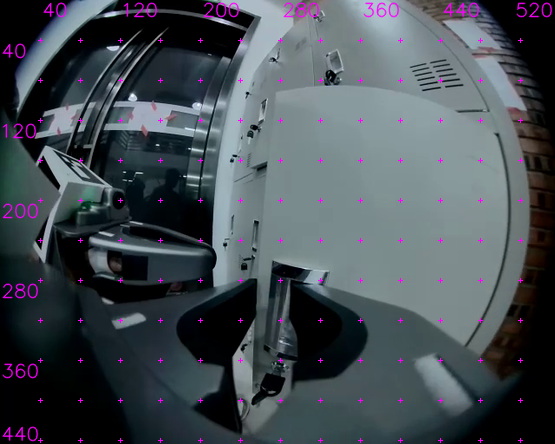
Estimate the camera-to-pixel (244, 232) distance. 20.7 inches
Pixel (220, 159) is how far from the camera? 27.3 inches
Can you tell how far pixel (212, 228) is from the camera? 28.0 inches
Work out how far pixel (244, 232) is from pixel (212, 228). 12.0 inches
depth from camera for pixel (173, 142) 26.0 inches
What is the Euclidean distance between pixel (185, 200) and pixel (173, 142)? 16.3 inches
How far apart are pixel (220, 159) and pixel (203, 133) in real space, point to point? 11.7 inches
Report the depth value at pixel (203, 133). 28.9 inches
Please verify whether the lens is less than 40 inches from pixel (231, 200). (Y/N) Y
